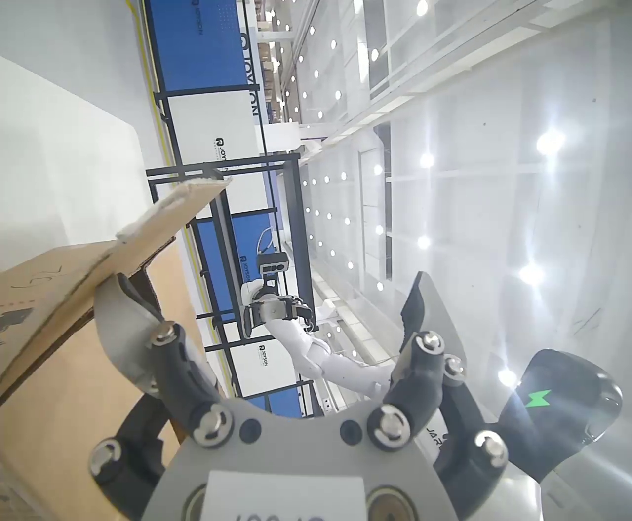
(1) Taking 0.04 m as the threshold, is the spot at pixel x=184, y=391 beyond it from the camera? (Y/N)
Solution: Y.
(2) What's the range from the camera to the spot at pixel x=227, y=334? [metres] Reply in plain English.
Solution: The camera is 3.2 m from the spot at pixel x=227, y=334.
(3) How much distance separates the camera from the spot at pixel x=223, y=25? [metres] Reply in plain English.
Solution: Around 2.4 m.
